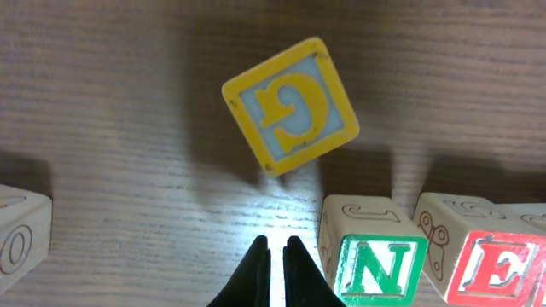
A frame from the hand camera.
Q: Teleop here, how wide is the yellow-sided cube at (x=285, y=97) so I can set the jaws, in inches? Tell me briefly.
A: Best guess: 1.2 inches.
